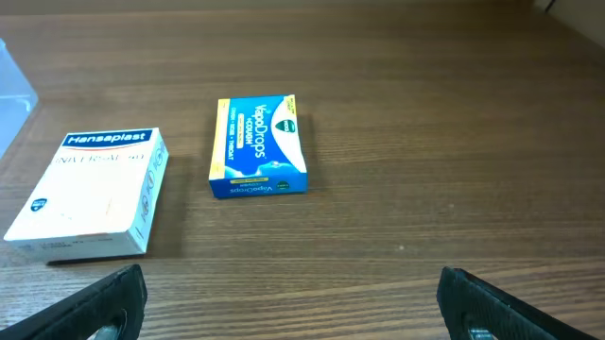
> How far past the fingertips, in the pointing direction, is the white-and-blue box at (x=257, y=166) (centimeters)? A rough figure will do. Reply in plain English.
The forward offset of the white-and-blue box at (x=257, y=166) from the gripper's fingertips along the gripper's pointing direction is 16cm.
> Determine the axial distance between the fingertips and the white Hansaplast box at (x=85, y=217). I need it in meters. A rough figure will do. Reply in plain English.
The forward offset of the white Hansaplast box at (x=85, y=217) from the gripper's fingertips along the gripper's pointing direction is 0.10m.
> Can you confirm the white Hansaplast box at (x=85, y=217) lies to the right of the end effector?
No.
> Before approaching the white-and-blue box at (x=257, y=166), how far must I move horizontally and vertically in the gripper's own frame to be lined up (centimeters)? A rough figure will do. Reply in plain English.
To center the white-and-blue box at (x=257, y=166) on the tool axis, the gripper moves 4cm left and 3cm down.
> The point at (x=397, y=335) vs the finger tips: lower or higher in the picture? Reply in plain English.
In the picture, the point at (x=397, y=335) appears lower than the finger tips.
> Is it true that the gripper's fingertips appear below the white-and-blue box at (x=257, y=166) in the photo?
Yes.
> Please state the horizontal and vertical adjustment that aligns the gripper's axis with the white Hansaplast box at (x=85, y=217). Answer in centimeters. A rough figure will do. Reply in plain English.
Aligning the claw with the white Hansaplast box at (x=85, y=217) in the tool frame takes 15cm left and 5cm down.
